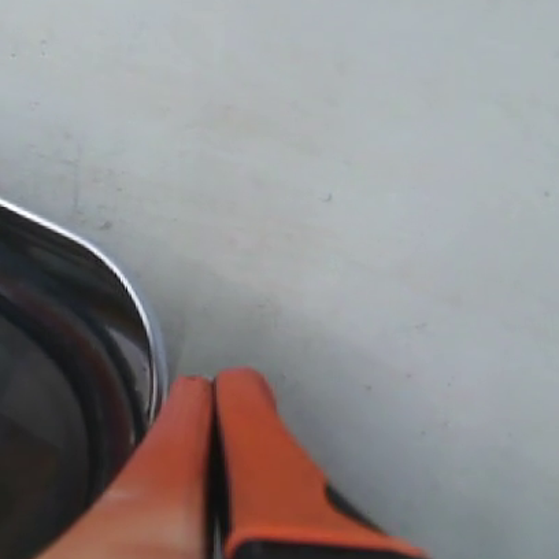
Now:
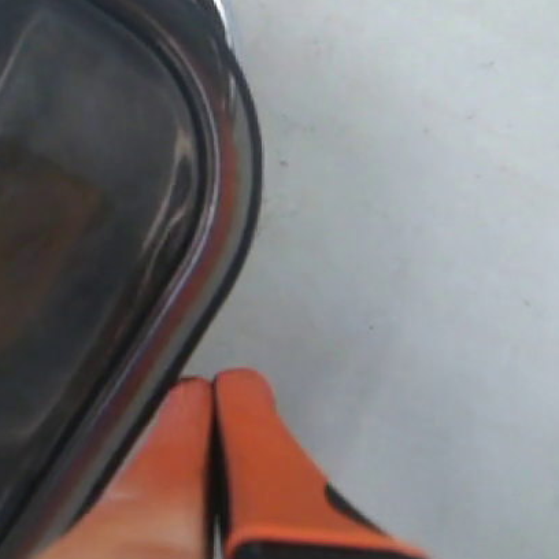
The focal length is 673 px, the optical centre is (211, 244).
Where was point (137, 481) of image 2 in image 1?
on the gripper
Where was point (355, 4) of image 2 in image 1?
[292, 270]
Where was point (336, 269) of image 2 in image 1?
hidden
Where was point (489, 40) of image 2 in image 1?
[418, 300]
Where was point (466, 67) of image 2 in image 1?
[399, 325]
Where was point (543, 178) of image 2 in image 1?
[486, 433]
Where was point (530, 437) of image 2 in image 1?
out of view
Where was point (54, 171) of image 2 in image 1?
[13, 437]
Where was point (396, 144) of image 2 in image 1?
[341, 400]
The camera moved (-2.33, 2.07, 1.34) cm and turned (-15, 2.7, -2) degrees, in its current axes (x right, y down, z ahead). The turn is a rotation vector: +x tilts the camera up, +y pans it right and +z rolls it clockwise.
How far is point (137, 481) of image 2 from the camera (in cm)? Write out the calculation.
Same point in image 1: it moves with the camera, so can't triangulate
Estimated depth ~ 8.3 cm
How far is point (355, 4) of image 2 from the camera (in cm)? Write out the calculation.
Same point in image 1: (292, 270)
Lens distortion: small
Corrected for the turn = (292, 270) rotated by (15, -2.7, 2) degrees = (264, 94)
Parallax in x = 264 - 355 = -91 px
Pixels from centre = 264 - 211 = 53 px
Depth = (focal length * move right - pixels from centre * move ahead) / parallax = (673 * (-2.33) - 53 * 1.34) / (-91) = (-1568.09 - 71.02) / (-91) = -1639.11 / (-91) = 18.0 cm
